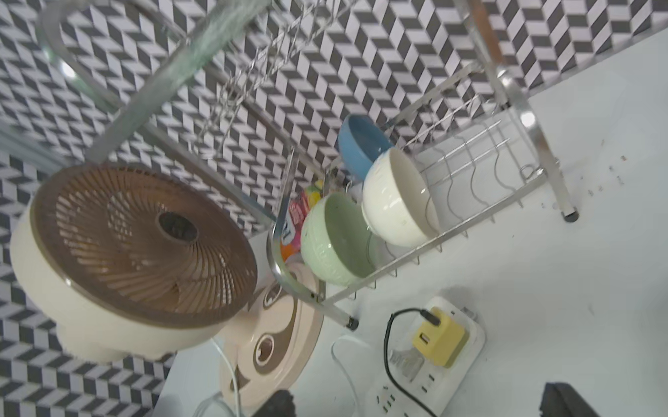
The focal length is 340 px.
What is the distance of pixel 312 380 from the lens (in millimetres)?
432

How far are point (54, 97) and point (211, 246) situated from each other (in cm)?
41.2

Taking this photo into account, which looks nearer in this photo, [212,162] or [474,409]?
[474,409]

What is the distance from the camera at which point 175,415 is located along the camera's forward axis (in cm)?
58.8

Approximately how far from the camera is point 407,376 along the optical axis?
1.092 feet

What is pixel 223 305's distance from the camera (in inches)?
16.10

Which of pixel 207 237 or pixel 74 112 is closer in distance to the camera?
pixel 207 237

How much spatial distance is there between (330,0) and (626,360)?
0.479 meters

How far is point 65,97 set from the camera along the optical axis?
619mm

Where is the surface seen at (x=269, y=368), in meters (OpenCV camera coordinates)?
(-0.084, 0.204, 0.483)

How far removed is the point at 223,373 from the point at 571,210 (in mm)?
528

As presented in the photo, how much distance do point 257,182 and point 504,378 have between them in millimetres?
551

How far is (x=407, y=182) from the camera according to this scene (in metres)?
0.393

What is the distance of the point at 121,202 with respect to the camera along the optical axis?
405 millimetres

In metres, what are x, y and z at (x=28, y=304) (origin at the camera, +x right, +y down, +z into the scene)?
(-0.532, 0.157, 0.680)

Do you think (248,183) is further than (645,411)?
Yes

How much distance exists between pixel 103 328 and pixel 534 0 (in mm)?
578

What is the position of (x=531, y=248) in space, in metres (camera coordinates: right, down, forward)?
(0.211, 0.040, 0.333)

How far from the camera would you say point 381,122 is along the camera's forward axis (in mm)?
557

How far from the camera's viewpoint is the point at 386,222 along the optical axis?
36.3 cm

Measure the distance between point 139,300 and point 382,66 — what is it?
405 mm

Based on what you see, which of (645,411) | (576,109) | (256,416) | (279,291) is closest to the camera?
(256,416)

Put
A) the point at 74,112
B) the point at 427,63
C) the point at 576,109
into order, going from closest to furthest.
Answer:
the point at 576,109, the point at 427,63, the point at 74,112
